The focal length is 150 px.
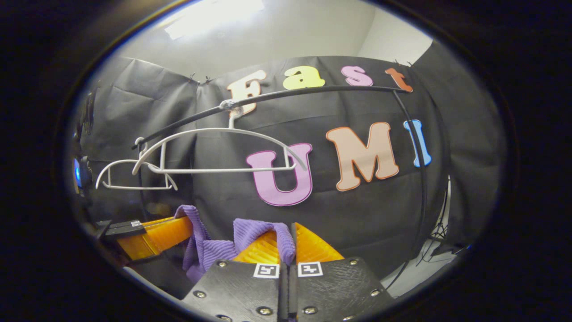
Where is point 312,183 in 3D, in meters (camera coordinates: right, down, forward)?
(0.108, 0.092, 0.594)

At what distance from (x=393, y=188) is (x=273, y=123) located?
2.224ft

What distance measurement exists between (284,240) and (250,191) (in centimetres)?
55.1

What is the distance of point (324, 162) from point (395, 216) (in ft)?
1.56

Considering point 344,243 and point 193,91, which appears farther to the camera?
point 193,91

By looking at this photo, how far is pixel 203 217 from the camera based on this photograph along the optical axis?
1.825ft

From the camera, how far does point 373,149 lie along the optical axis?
566 millimetres

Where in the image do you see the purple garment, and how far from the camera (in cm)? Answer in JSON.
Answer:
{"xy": [254, 232], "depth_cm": 11.4}

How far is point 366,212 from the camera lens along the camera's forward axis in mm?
529

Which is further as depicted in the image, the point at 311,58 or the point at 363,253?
the point at 311,58

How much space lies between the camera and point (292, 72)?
0.71 m

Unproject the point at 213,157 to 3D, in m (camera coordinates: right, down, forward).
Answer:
(-0.369, -0.042, 0.653)

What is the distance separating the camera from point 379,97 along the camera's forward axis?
1.984 ft

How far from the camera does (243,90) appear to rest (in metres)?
0.72

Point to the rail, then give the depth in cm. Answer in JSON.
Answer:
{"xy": [313, 90], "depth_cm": 29.5}

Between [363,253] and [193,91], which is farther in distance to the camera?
[193,91]

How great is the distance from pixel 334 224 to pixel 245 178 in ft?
1.51

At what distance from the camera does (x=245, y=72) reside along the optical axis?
76.8 centimetres

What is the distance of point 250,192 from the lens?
61.9 centimetres
